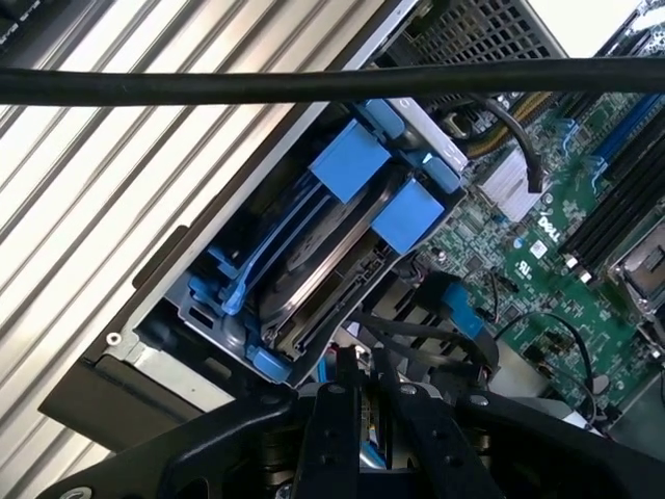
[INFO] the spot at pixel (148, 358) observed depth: 14.6 cm
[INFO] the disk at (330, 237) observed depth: 18.2 cm
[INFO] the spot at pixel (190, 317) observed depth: 16.6 cm
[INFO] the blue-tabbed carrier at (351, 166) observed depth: 16.0 cm
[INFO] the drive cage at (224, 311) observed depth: 18.6 cm
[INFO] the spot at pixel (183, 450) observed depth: 8.4 cm
